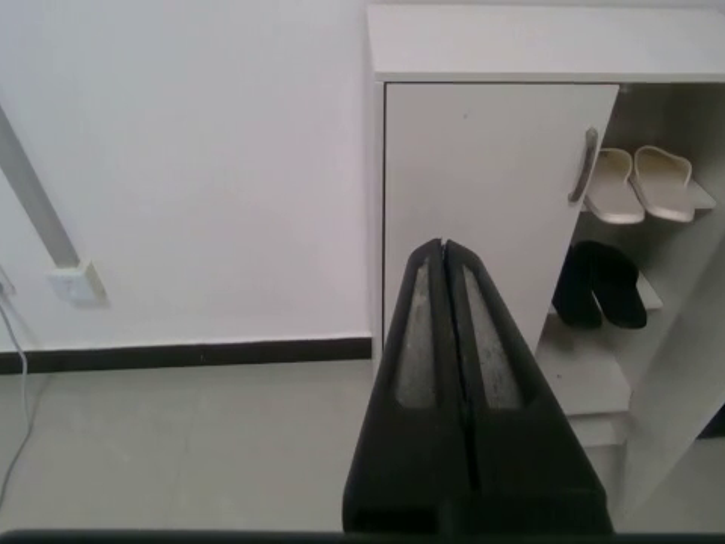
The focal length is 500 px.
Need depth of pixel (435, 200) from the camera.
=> approximately 65.1 centimetres
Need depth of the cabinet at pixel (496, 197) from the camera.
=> approximately 65.6 centimetres
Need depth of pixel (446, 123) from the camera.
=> approximately 58.0 centimetres
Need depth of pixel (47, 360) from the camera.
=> approximately 130.9 centimetres
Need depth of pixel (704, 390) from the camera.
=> approximately 85.0 centimetres
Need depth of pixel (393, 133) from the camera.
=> approximately 58.4 centimetres
